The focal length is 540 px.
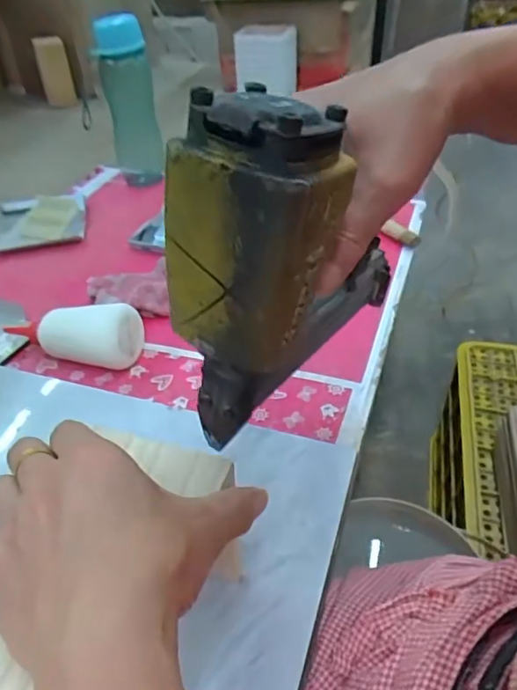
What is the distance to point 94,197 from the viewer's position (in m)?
0.86

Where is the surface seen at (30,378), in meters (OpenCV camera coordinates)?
(-0.219, 0.032, 0.519)

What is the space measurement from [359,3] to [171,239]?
1115mm

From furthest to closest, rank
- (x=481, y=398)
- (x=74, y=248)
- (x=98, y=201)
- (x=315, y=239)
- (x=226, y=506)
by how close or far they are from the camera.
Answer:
(x=481, y=398)
(x=98, y=201)
(x=74, y=248)
(x=226, y=506)
(x=315, y=239)

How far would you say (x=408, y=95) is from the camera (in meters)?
0.24

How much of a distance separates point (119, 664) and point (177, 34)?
2.38 metres

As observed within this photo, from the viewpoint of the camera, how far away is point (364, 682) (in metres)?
0.34

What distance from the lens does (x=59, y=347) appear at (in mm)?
542

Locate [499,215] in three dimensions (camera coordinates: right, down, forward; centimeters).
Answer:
(83.3, -44.8, 186.6)

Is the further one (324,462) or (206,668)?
(324,462)

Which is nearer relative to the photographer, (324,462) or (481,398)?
(324,462)

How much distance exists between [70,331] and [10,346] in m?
0.11

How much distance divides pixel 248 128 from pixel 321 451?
1.043 feet

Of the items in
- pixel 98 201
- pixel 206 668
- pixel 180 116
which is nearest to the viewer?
pixel 206 668

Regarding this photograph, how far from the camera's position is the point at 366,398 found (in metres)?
0.50

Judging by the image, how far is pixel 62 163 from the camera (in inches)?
43.98

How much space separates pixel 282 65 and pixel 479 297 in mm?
1013

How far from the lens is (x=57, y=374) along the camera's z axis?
0.56 m

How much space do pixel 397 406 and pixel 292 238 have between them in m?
1.29

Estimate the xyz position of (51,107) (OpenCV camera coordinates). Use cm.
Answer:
(-47.9, -54.8, 125.0)

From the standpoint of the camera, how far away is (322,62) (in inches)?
46.64

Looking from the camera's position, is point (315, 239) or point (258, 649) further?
point (258, 649)

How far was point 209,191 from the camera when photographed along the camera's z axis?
0.19 meters
